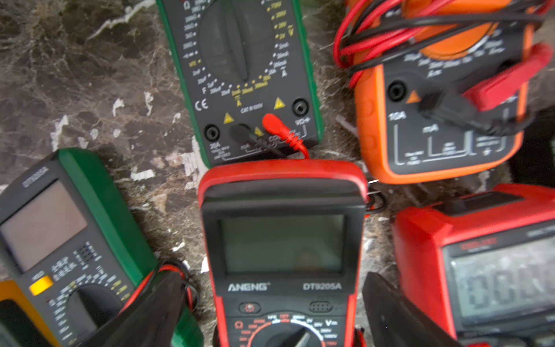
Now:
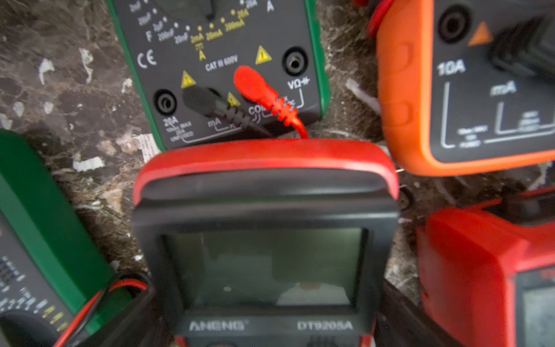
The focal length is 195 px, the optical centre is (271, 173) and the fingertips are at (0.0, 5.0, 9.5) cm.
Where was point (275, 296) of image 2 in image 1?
[288, 265]
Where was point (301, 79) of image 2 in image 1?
[304, 118]
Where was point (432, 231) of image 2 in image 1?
[399, 224]
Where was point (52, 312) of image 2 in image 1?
[119, 285]
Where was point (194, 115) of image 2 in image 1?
[232, 142]
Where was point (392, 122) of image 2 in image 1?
[365, 147]
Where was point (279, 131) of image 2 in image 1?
[288, 152]
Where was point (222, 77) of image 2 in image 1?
[251, 117]
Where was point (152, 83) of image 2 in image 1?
[203, 120]
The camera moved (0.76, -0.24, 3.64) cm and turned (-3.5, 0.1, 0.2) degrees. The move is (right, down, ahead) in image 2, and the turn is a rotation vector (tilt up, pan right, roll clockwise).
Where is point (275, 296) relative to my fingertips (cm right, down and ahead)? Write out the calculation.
Match in image 1: (288, 265)
Lens distortion: small
Corrected for the turn = (288, 265) rotated by (3.5, -0.1, -0.2) degrees = (288, 251)
Disparity in y = 251 − 296 = -45 px
Pixels from centre = 251 − 173 = 78 px
Depth = (focal length × move down − pixels from centre × move ahead) ÷ disparity = (195 × (-0.24) − 78 × 3.64) ÷ (-45) = (-46.8 − 283.92) ÷ (-45) = -330.72 ÷ (-45) = 7.3 cm
Right of the camera ≈ 0.2 cm
Down from the camera ≈ 4.4 cm
From the fingertips = (right, down, depth) − fingertips = (0.2, 4.4, 7.3) − (0.0, 5.0, 9.5) = (0.2, -0.6, -2.2) cm
Between the fingers? maybe
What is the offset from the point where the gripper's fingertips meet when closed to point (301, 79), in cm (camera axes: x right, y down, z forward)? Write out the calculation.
Match in image 1: (304, 118)
Lens distortion: small
Corrected for the turn = (304, 118) rotated by (3.5, -0.1, -0.2) degrees = (304, 105)
Disparity in y = 105 − 79 = 26 px
Pixels from centre = 105 − 173 = -68 px
Depth = (focal length × move down − pixels from centre × move ahead) ÷ disparity = (195 × (-0.24) − (-68) × 3.64) ÷ 26 = (-46.8 − (-247.52)) ÷ 26 = 200.72 ÷ 26 = 7.7 cm
Right of the camera ≈ 1.2 cm
Down from the camera ≈ -3.5 cm
From the fingertips = (right, down, depth) − fingertips = (1.2, -3.5, 7.7) − (0.0, 5.0, 9.5) = (1.2, -8.5, -1.8) cm
Between the fingers? no
